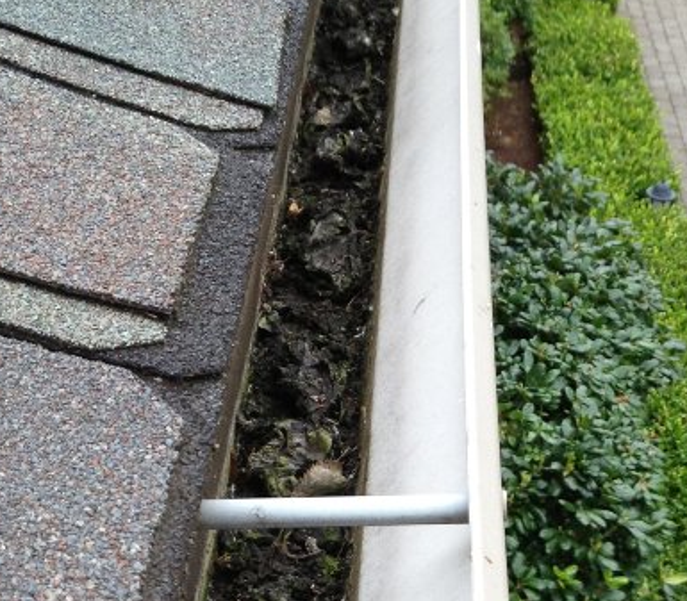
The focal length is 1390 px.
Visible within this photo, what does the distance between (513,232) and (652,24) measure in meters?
6.54

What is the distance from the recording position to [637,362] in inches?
331

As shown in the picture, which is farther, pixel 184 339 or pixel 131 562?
pixel 184 339

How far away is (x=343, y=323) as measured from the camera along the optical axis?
117 inches

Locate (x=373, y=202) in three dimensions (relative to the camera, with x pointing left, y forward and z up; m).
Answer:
(-0.07, 3.35, 0.24)

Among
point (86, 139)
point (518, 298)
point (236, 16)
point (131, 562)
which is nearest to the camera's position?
point (131, 562)

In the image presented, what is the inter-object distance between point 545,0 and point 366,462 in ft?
38.8

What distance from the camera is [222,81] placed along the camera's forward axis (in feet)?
9.29

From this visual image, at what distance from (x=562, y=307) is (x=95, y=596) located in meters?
6.92

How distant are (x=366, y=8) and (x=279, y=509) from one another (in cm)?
244

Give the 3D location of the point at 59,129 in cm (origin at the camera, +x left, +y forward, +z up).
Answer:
(51, 256, 31)

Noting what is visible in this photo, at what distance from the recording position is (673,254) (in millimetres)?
9584

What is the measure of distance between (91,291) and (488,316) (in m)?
0.72

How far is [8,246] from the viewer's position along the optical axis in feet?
7.31

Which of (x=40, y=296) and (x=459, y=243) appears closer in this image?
(x=40, y=296)

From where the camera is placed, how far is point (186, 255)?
2.29 meters

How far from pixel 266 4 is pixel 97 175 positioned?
880 mm

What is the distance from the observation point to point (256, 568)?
242 centimetres

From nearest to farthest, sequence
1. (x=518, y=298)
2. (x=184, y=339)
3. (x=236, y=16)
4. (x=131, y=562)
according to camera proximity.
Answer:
(x=131, y=562) < (x=184, y=339) < (x=236, y=16) < (x=518, y=298)

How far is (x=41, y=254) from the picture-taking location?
7.32 feet

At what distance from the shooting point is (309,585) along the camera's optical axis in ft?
7.82

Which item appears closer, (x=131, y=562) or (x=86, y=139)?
(x=131, y=562)

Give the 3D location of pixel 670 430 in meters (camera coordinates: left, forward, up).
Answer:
(-1.88, 7.87, -0.75)
